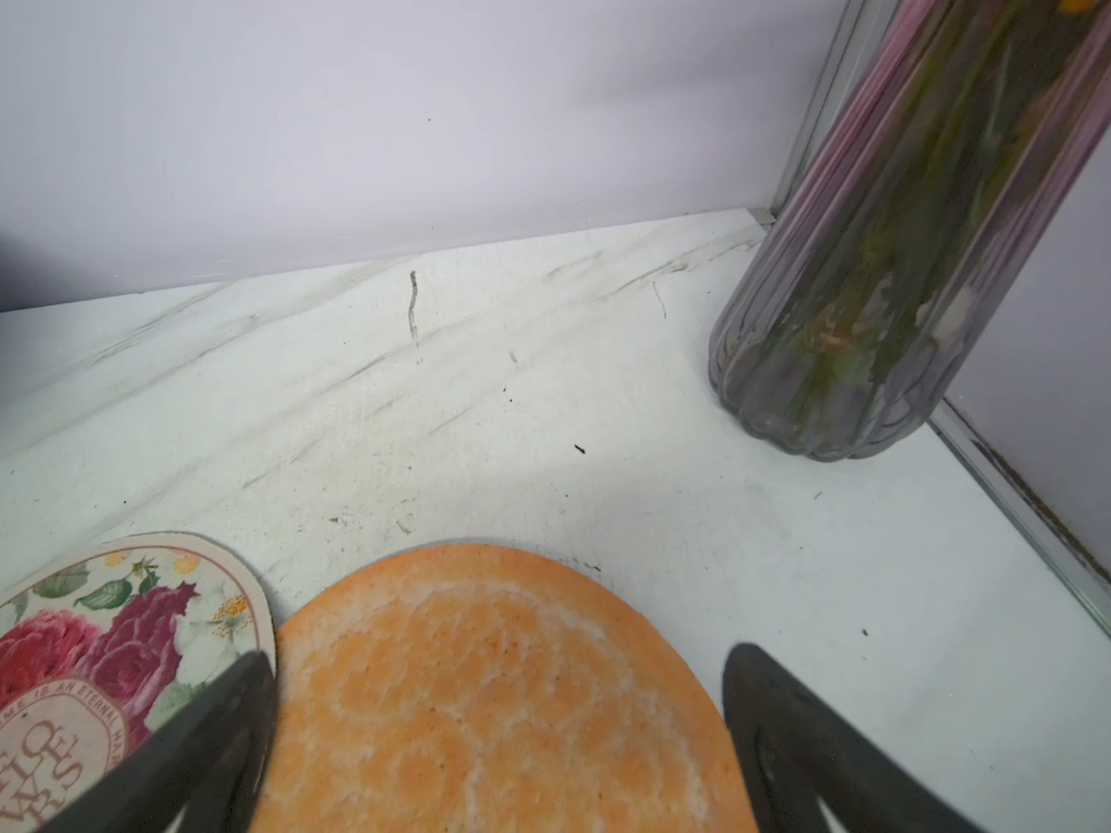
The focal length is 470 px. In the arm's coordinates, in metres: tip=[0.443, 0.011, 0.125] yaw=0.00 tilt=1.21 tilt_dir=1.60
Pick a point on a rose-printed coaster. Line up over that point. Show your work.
Rose-printed coaster: pixel (53, 693)
Going straight down, the gripper lands at: (517, 763)
Offset right in the image ≈ -0.200 m
Offset up in the image ≈ 0.023 m
Image right, in the arm's axes = (cos(yaw), sin(yaw)) = (cos(0.00), sin(0.00)) = (1.000, 0.000)
Image up, in the arm's axes = (-sin(yaw), cos(yaw)) = (0.000, 1.000)
Move = offset right × image right + offset up × image up = -0.200 × (1.000, 0.000) + 0.023 × (0.000, 1.000) = (-0.200, 0.023) m
Goal = tip + move = (0.443, 0.011) + (-0.200, 0.023) = (0.243, 0.034) m
Length of the move = √((-0.200)² + 0.023²) = 0.201 m
Lined up already (within 0.02 m)? 0.201 ≥ 0.02, so no
